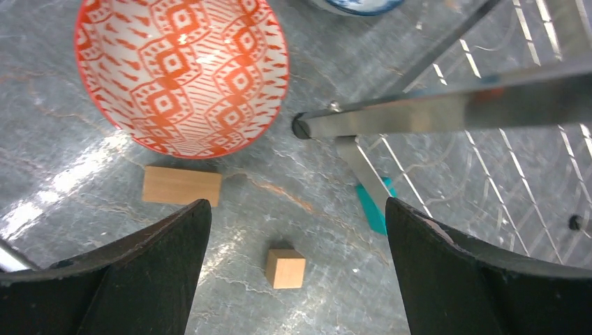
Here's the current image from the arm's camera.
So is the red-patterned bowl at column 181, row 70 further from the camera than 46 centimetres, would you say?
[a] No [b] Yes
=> a
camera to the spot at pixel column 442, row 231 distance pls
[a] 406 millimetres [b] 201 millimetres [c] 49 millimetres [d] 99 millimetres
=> d
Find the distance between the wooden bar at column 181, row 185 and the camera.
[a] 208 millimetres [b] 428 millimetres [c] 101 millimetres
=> a
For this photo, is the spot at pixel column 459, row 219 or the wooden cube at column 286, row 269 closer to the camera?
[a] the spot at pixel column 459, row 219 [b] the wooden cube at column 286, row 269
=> b
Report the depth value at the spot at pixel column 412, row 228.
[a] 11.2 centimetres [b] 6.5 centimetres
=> a
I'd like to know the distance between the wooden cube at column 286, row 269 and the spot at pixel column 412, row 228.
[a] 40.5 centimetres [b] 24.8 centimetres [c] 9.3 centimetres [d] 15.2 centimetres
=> d
